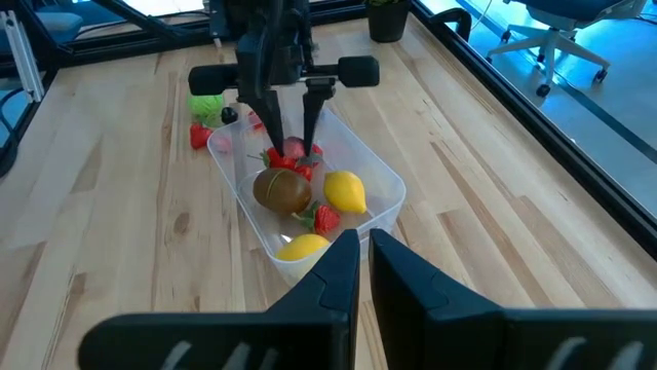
Grasp planning: width of the brown oval toy at (281,188)? Reply in plain English. Just about 6.2 centimeters.
What is the distance between the camera and the strawberry at (320,219)? Reply in plain English. I'd estimate 33.9 centimeters.
Estimate, in the real 3D scene, the distance from the strawberry at (320,219) to the brown oval toy at (281,188). Reply in plain English. The distance is about 5.4 centimeters.
